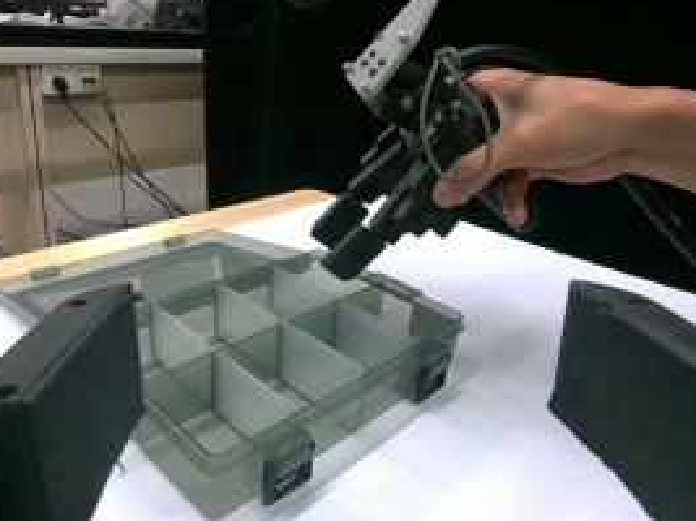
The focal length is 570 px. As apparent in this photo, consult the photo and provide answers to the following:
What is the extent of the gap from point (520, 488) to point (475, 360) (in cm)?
11.7

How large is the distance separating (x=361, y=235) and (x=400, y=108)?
8.0 centimetres

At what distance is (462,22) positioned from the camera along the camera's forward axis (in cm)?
87.7

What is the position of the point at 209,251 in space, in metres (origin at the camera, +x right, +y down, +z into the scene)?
(-0.120, -0.008, 0.484)

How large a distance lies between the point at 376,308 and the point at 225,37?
0.90 metres

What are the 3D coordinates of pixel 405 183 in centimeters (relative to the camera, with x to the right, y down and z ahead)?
(3.3, -4.6, 34.3)

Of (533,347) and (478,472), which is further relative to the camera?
(533,347)

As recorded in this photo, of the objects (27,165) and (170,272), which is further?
(27,165)

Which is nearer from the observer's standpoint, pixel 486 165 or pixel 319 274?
pixel 486 165

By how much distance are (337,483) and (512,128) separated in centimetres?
21.5

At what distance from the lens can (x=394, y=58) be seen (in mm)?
325

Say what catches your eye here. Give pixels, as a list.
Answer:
- box [222, 352]

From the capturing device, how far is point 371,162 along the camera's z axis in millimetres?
404

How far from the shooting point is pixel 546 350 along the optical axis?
0.42 meters

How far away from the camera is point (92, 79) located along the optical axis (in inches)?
45.00

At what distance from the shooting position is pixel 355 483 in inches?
10.76

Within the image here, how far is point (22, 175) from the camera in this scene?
3.637 ft

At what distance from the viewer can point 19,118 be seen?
1.07 meters
